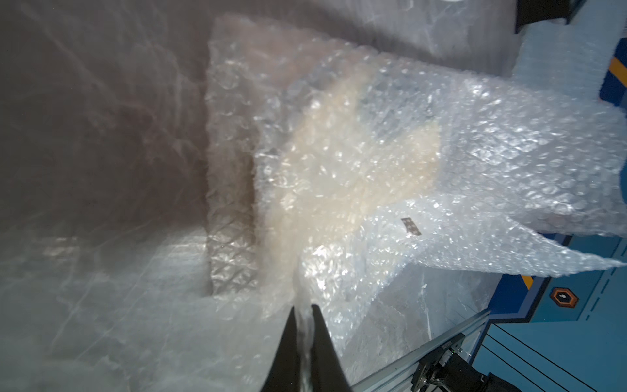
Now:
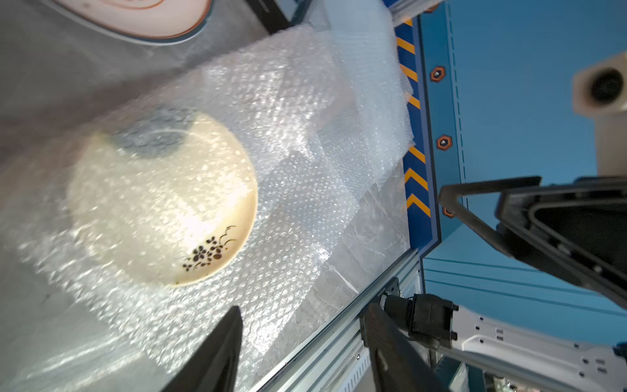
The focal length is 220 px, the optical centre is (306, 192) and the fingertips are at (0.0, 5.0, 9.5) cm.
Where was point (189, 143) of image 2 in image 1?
[403, 146]
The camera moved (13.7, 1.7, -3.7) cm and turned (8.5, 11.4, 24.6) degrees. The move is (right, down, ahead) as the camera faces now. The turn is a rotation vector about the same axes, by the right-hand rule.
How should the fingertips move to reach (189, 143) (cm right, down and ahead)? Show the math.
Same point in image 1: (403, 146)
Lens distortion: small
Without the rotation = (403, 146) rotated by (-8.5, -11.4, -24.6) degrees = (335, 156)
Disparity in x = 335 − 189 = 146 px
Pixels from centre = 335 − 306 = 29 px
Depth = (focal length × move right − pixels from centre × move ahead) / disparity = (220 × 13.7 − 29 × (-3.7)) / 146 = (3014 − (-107.3)) / 146 = 3121.3 / 146 = 21.4 cm
Right of the camera ≈ -11.4 cm
Down from the camera ≈ -4.5 cm
Offset = (right, down, depth) − fingertips = (-11.4, -4.5, 21.4) − (0.0, 5.0, 9.5) = (-11.4, -9.5, 11.9) cm
Would the fingertips close on that exact spot? no
